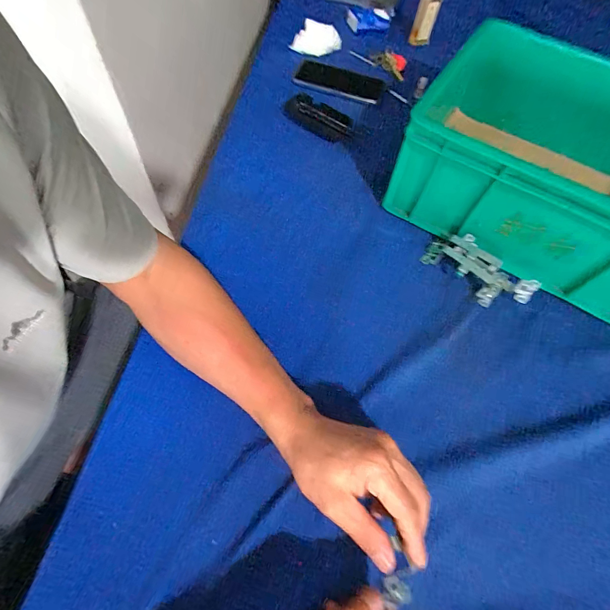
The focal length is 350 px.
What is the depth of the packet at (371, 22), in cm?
73.4
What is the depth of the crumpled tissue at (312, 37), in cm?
68.3
